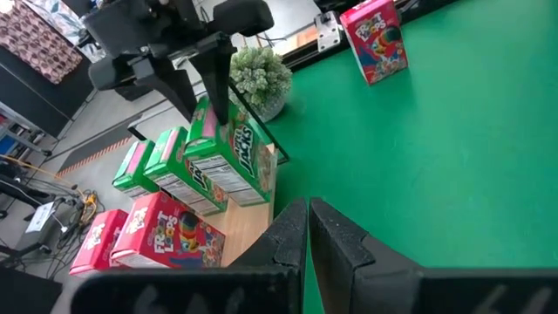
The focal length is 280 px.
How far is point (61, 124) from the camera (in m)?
4.549
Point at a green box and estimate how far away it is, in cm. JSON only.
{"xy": [173, 173], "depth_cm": 35.1}
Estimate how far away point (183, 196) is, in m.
0.386
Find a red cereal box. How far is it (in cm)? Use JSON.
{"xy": [91, 261], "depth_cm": 29.4}
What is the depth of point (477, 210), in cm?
29.6
